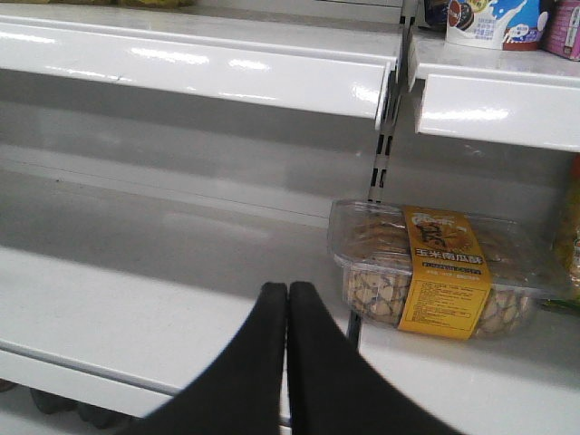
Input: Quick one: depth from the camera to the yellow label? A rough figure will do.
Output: 44 cm
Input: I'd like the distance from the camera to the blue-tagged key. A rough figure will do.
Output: I don't see the blue-tagged key anywhere in the frame.
